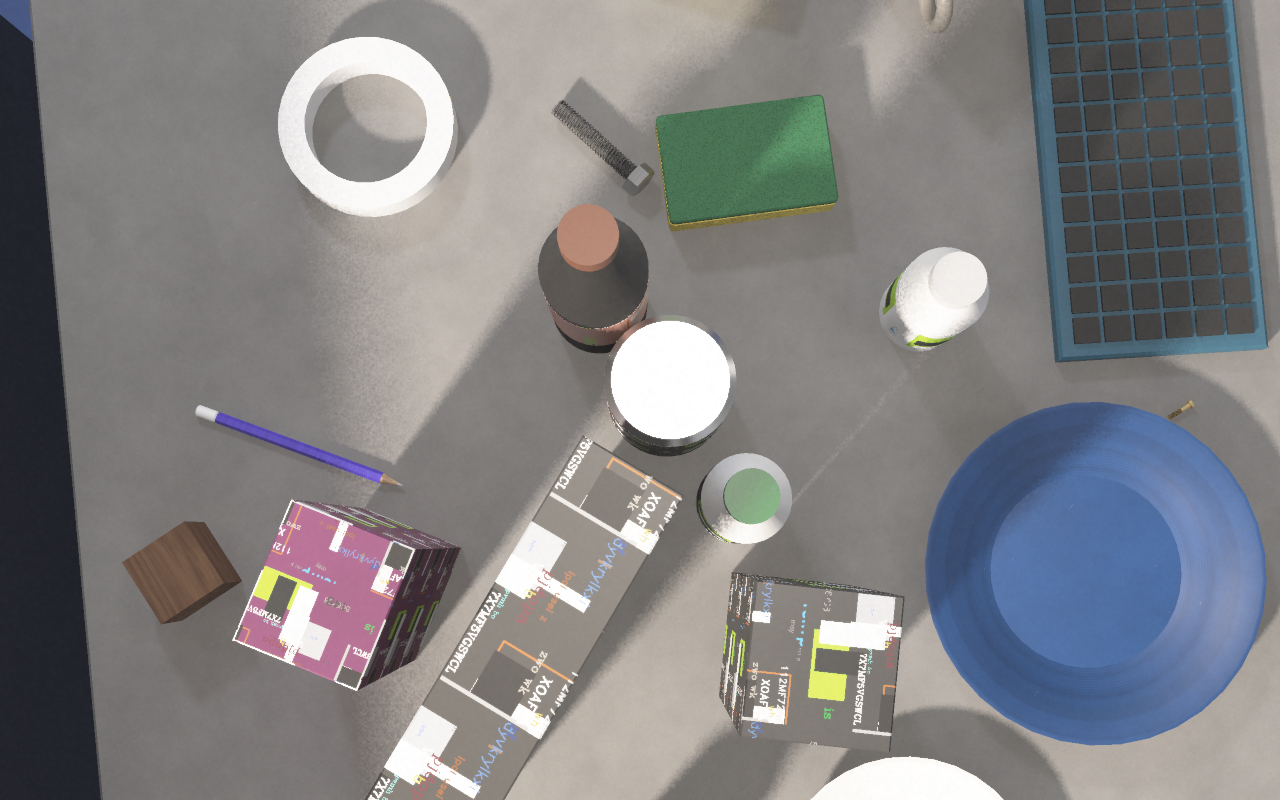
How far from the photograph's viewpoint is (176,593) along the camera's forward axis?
0.93 meters

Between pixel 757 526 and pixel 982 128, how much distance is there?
1.040 ft

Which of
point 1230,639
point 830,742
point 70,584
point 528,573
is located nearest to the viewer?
point 528,573

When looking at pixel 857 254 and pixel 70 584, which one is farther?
pixel 70 584

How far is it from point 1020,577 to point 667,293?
11.03 inches

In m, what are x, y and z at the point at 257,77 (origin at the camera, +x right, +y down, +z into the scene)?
(-0.243, -0.205, 1.002)

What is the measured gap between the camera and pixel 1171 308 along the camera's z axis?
97.5cm

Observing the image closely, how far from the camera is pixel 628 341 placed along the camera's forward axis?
87.6 centimetres

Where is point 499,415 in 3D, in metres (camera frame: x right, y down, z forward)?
(-0.088, 0.010, 0.983)

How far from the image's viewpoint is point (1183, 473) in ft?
3.17

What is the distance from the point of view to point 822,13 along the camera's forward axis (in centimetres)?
100.6

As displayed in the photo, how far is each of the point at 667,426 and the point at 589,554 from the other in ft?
0.69

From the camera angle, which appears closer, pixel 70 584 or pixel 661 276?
pixel 661 276

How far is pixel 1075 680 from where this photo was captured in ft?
3.15

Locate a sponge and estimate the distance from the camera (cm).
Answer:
(746, 162), 96.8 cm

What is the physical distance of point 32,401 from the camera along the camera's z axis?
1217mm

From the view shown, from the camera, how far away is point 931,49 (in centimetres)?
100.4

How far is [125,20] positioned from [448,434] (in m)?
0.34
